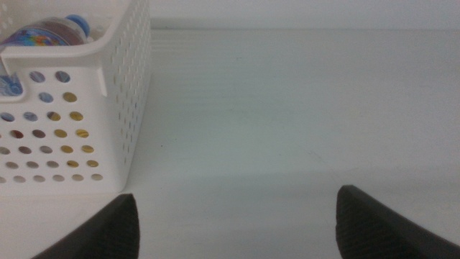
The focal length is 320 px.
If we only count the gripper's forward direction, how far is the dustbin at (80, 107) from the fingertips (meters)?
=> Approx. 0.12 m
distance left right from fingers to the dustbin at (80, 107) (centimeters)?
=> Left: 11 cm
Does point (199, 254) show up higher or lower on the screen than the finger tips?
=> Lower
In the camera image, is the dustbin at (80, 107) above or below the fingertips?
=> Above
